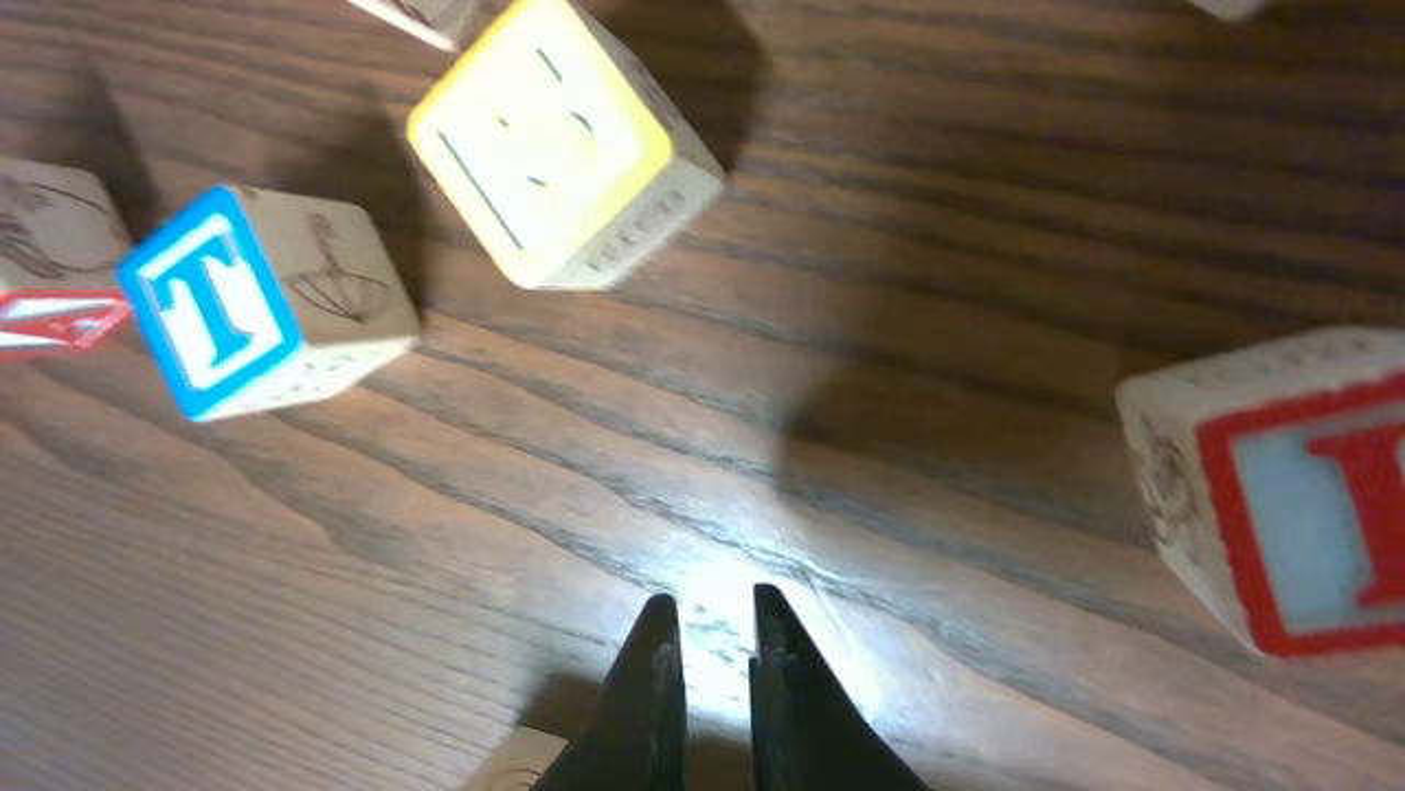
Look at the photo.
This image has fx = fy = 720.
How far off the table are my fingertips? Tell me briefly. The tips are 0.033 meters up.
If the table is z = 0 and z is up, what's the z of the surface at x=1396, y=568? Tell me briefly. Its height is 0.030 meters.
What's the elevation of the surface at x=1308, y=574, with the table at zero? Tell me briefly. Its height is 0.030 meters.
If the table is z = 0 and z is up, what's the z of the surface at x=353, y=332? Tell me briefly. Its height is 0.019 meters.
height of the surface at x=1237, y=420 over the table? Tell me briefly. It's 0.030 meters up.
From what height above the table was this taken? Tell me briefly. It's 0.119 meters up.
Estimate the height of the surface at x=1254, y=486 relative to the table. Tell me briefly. Its height is 0.030 meters.
